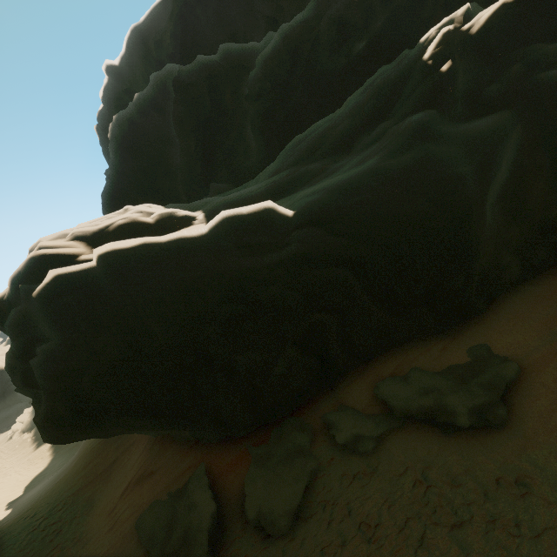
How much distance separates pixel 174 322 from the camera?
315 inches

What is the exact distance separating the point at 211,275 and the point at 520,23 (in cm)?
1323

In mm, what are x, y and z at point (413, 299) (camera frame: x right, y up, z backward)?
(4225, -666, -8695)

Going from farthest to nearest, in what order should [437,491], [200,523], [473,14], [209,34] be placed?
1. [209,34]
2. [473,14]
3. [200,523]
4. [437,491]

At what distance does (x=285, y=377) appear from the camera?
9.30 meters

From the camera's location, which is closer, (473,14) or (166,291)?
(166,291)

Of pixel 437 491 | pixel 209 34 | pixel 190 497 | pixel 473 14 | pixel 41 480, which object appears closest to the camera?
pixel 437 491

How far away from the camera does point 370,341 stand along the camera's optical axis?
9.81 m

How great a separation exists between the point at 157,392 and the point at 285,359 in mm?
4078

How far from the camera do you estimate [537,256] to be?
8875 mm

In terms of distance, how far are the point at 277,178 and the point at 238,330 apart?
21.5ft

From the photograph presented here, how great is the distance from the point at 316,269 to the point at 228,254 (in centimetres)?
279

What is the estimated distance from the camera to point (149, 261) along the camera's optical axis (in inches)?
295

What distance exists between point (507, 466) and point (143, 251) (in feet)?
32.7

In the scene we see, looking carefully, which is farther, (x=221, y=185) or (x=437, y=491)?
(x=221, y=185)

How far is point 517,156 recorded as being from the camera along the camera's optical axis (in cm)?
922

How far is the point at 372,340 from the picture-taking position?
386 inches

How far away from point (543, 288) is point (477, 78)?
7592 millimetres

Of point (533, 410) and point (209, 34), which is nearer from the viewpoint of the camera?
point (533, 410)

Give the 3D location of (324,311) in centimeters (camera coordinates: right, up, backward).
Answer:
(162, -116, -990)

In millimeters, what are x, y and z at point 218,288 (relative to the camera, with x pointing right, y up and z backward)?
(-1728, -290, -8070)

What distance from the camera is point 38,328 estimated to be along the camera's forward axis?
8.46 m

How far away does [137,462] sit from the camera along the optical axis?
11781 millimetres
